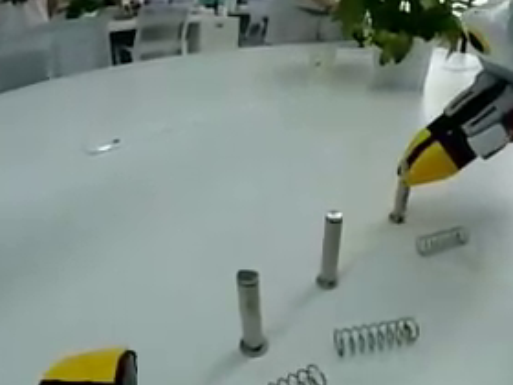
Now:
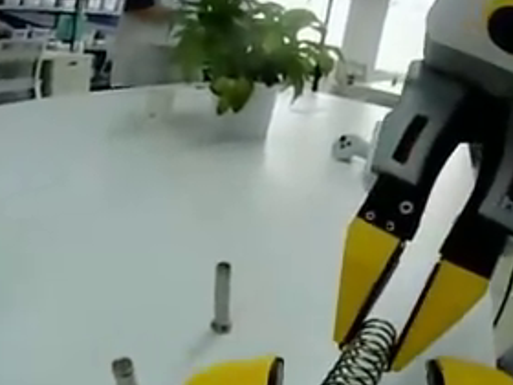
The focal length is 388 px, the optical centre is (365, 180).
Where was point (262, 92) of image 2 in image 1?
[421, 46]
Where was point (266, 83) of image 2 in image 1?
[424, 38]
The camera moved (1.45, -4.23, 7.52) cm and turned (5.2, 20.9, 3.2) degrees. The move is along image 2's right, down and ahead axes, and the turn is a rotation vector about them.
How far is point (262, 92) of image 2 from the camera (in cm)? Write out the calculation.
Same point in image 1: (421, 46)
Lens distortion: too large to triangulate
Depth by eye ≈ 79.5 cm
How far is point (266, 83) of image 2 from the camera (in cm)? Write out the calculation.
Same point in image 1: (424, 38)
Lens distortion: too large to triangulate
Depth by eye ≈ 79.0 cm
